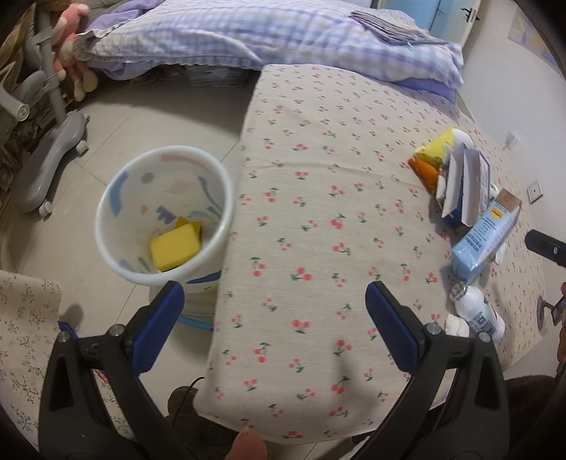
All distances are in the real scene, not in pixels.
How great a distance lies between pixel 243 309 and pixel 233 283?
0.026m

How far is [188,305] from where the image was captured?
34.8cm

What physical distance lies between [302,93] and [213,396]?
0.430m

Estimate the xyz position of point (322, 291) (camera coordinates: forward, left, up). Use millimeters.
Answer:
(183, -42, -60)

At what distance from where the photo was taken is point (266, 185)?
238mm

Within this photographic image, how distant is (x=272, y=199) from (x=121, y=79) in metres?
1.194

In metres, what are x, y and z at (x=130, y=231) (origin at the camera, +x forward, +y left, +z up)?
(0.286, 0.224, -0.012)

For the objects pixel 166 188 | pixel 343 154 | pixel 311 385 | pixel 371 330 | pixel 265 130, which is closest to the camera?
pixel 311 385

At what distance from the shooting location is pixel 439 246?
20.8 cm

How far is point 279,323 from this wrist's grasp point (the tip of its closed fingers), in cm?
6.6

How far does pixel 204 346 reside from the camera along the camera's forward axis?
0.423 metres

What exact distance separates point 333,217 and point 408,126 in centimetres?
25.8

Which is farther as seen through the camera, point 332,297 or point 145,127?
point 145,127

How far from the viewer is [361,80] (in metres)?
0.362

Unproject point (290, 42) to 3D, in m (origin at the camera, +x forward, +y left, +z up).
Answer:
(0.407, -0.039, 0.450)

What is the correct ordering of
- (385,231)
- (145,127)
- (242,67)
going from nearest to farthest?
(385,231) < (242,67) < (145,127)

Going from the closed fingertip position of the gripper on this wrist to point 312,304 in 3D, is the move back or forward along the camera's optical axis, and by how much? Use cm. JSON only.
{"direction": "forward", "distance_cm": 4.8}

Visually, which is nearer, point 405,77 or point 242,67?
point 405,77

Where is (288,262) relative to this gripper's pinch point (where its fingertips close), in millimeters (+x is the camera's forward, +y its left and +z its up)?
(67, -13, -1)

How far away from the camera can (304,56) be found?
0.411 m

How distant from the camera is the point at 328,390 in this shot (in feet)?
0.465

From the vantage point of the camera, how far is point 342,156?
253mm

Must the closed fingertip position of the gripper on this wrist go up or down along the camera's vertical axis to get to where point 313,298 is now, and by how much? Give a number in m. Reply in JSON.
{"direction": "down", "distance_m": 0.031}

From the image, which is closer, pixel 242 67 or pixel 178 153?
pixel 178 153

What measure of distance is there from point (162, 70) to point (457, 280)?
1426 millimetres

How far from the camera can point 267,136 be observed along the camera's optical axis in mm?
273

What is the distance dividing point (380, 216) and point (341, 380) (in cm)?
17.1
